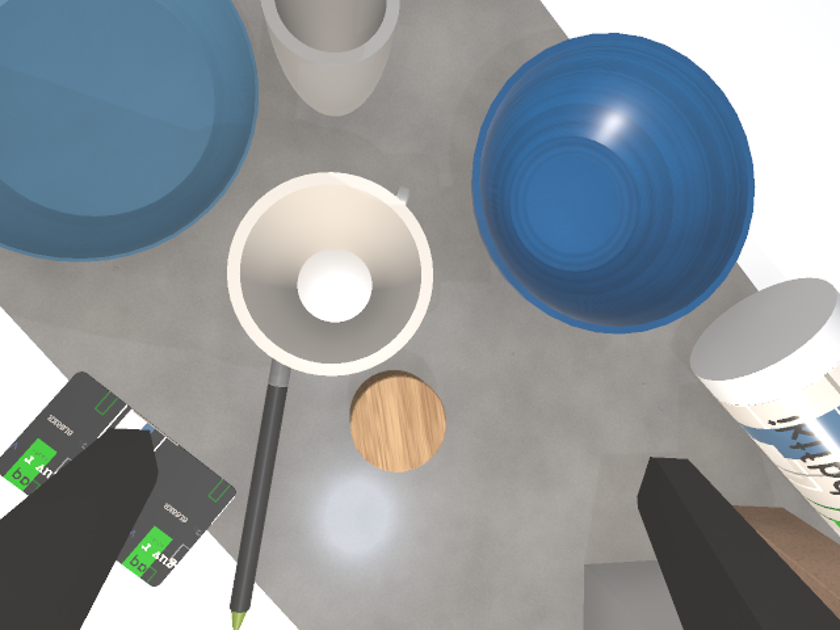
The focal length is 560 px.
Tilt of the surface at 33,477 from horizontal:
0°
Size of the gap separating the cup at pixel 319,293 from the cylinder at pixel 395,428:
0.019 metres
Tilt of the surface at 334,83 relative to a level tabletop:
89°
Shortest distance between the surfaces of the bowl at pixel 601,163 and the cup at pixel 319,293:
0.030 metres
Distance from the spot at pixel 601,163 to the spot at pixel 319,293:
0.147 metres
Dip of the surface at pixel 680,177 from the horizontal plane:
55°
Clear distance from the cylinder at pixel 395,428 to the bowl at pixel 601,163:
0.054 metres
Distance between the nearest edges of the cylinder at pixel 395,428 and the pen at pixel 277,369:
0.029 metres
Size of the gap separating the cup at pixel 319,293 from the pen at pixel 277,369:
0.017 metres
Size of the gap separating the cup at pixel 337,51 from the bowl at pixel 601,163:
0.043 metres
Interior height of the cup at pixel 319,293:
0.076 metres
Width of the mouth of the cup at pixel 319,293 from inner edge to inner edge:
0.057 metres
